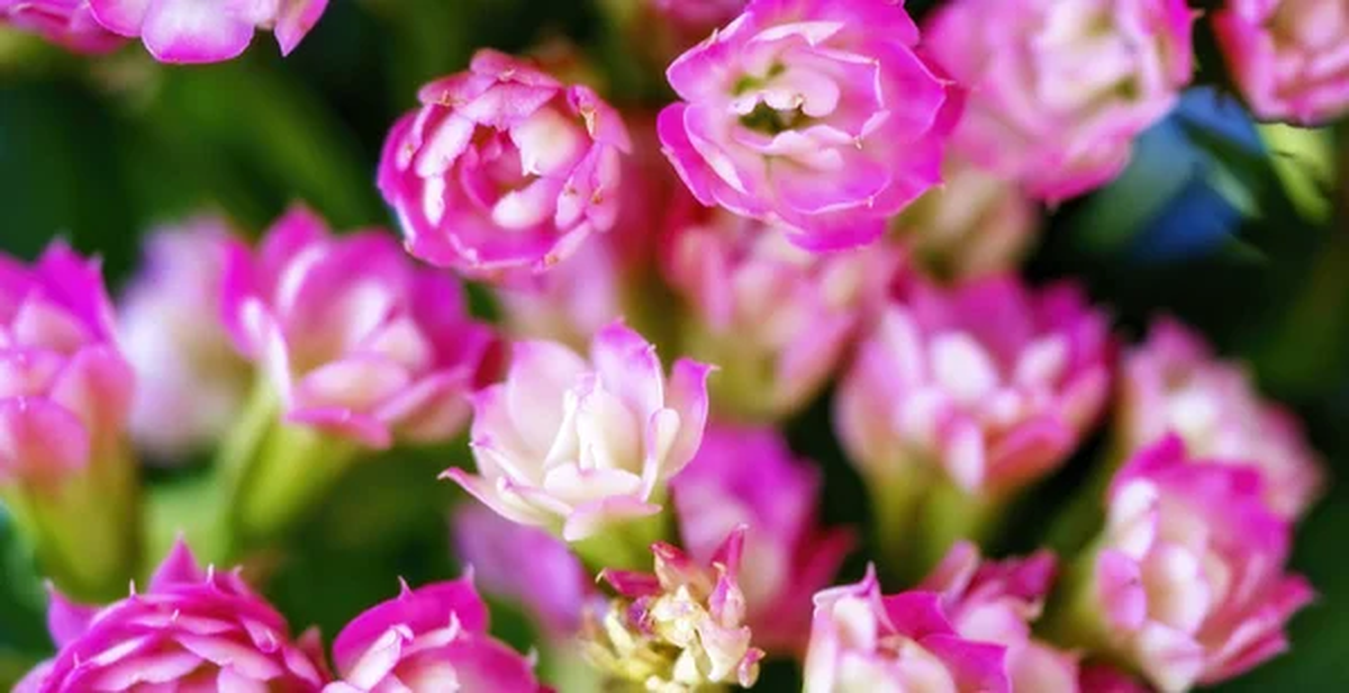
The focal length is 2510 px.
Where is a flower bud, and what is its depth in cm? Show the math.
Location: (340, 361)
Opposite edges: (259, 538), (394, 241)
Apparent size = sqrt((394 - 259)**2 + (538 - 241)**2) = 326 px
Physical size ~ 1.7 cm
Depth = focal length * physical size / apparent size = 2510 * 1.7 / 326 = 13.1 cm
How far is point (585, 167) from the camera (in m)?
0.12
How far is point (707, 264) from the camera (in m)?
0.13
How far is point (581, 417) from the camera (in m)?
0.12
